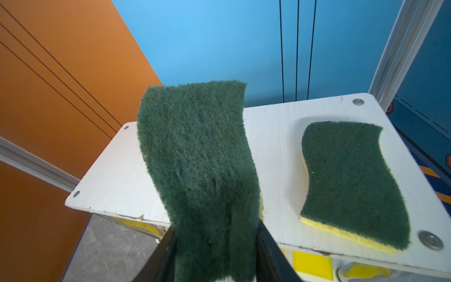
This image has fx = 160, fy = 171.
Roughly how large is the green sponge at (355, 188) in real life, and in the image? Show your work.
Actual span ≈ 11.0 cm
Opposite edges: (355, 240), (357, 122)
Span in pixels = √((357 − 355)² + (240 − 122)²) = 118 px
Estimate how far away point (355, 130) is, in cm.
16.8
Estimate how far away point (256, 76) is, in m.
0.437
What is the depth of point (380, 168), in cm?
13.9
